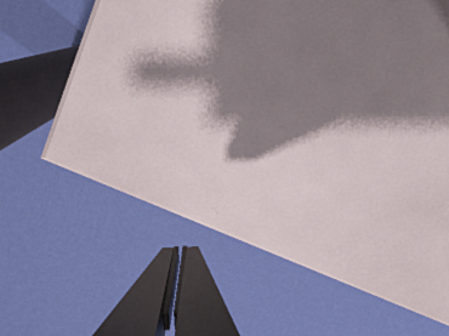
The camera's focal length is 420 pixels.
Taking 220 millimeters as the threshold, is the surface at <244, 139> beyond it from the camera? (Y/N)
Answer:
N
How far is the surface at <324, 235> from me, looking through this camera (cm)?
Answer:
16.8
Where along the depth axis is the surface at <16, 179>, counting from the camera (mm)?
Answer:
900
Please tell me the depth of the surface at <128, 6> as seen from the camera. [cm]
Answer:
13.9
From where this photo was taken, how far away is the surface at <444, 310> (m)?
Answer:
0.180
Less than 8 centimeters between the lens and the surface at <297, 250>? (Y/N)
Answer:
N
